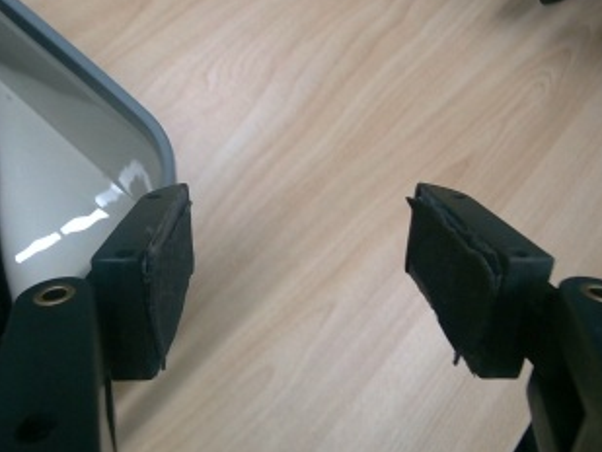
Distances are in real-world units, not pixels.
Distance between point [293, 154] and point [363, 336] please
~11.7 centimeters
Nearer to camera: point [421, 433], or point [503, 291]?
point [503, 291]
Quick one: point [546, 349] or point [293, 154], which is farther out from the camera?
point [293, 154]
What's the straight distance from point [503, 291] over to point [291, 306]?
~16.7 centimeters
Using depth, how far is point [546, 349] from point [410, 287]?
~18.2 centimeters
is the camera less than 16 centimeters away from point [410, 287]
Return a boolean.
false
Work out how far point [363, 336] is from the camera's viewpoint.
~23.8 centimeters
